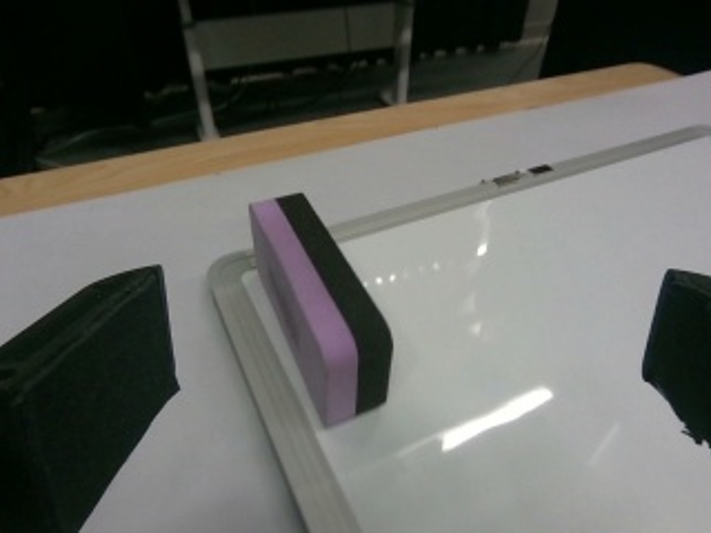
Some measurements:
Is it the spot at pixel (696, 418) or the spot at pixel (134, 234) that's closer to the camera?
The spot at pixel (696, 418)

what is distance between the spot at pixel (69, 58) and the spot at pixel (414, 178)
(in inches)
Roughly 66.0 inches

the camera and the spot at pixel (414, 178) less than 10 inches apart? (Y/N)
N

Which is farther out, the spot at pixel (69, 58) or the spot at pixel (347, 147)?
The spot at pixel (69, 58)

Which would the camera see as farther away: the spot at pixel (147, 143) or the spot at pixel (645, 172)?
The spot at pixel (147, 143)

Can you estimate how far the spot at pixel (696, 418) is from the spot at pixel (134, 234) (inches)?
Roughly 12.3 inches

how far the spot at pixel (347, 147) from the spot at pixel (645, 172)
(in inches)
Roughly 9.2 inches

